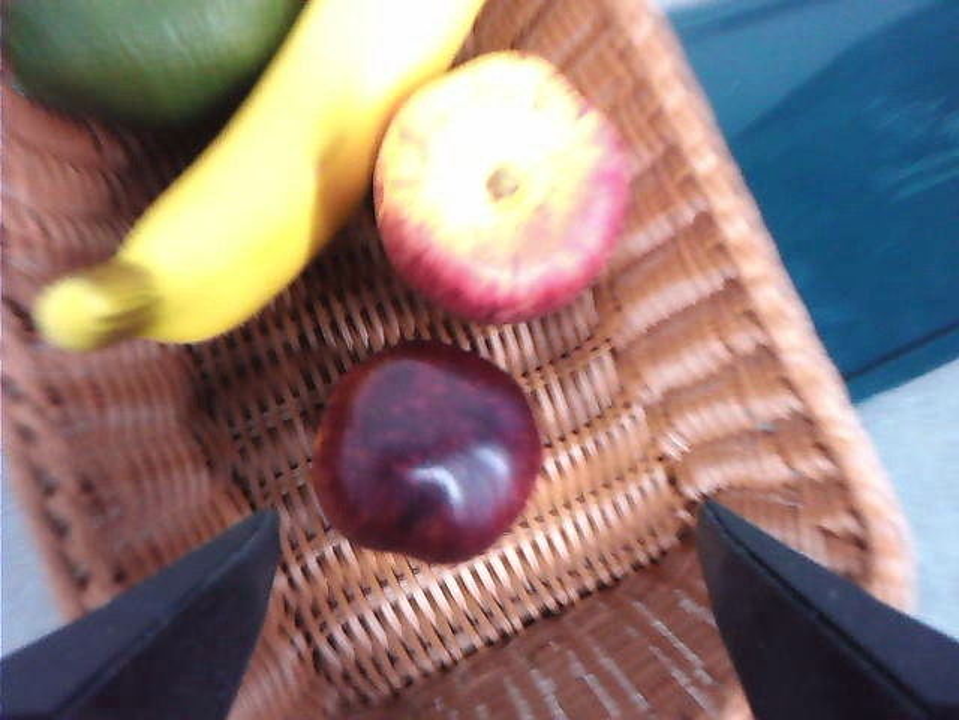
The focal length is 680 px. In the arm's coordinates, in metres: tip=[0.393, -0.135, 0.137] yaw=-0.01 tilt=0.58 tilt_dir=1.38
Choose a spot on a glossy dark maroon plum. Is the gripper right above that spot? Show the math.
Glossy dark maroon plum: pixel (427, 450)
Where the gripper would land: (476, 521)
Gap right in the image ≈ -0.011 m
Gap up in the image ≈ 0.017 m
Image right, in the arm's axes = (cos(yaw), sin(yaw)) = (cos(-0.01), sin(-0.01)) = (1.000, -0.010)
Image up, in the arm's axes = (-sin(yaw), cos(yaw)) = (0.010, 1.000)
Move = gap right × image right + gap up × image up = -0.011 × (1.000, -0.010) + 0.017 × (0.010, 1.000) = (-0.011, 0.017) m
New position = tip + move = (0.393, -0.135) + (-0.011, 0.017) = (0.382, -0.118) m
Length of the move = √((-0.011)² + 0.017²) = 0.02025 m
Lined up (within 0.02 m)? 0.02025 ≥ 0.02, so no
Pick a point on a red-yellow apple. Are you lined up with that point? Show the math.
Red-yellow apple: pixel (498, 183)
Where the gripper would land: (476, 521)
Gap right in the image ≈ 0.005 m
Gap up in the image ≈ 0.082 m
Image right, in the arm's axes = (cos(yaw), sin(yaw)) = (cos(-0.01), sin(-0.01)) = (1.000, -0.010)
Image up, in the arm's axes = (-sin(yaw), cos(yaw)) = (0.010, 1.000)
Move = gap right × image right + gap up × image up = 0.005 × (1.000, -0.010) + 0.082 × (0.010, 1.000) = (0.006, 0.082) m
New position = tip + move = (0.393, -0.135) + (0.006, 0.082) = (0.399, -0.053) m
Length of the move = √(0.006² + 0.082²) = 0.082 m
Lined up (within 0.02 m)? 0.082 ≥ 0.02, so no
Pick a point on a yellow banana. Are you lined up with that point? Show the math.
Yellow banana: pixel (261, 173)
Where the gripper would land: (476, 521)
Gap right in the image ≈ -0.056 m
Gap up in the image ≈ 0.090 m
Image right, in the arm's axes = (cos(yaw), sin(yaw)) = (cos(-0.01), sin(-0.01)) = (1.000, -0.010)
Image up, in the arm's axes = (-sin(yaw), cos(yaw)) = (0.010, 1.000)
Move = gap right × image right + gap up × image up = -0.056 × (1.000, -0.010) + 0.090 × (0.010, 1.000) = (-0.055, 0.091) m
New position = tip + move = (0.393, -0.135) + (-0.055, 0.091) = (0.338, -0.044) m
Length of the move = √((-0.055)² + 0.091²) = 0.106 m
Lined up (within 0.02 m)? 0.106 ≥ 0.02, so no
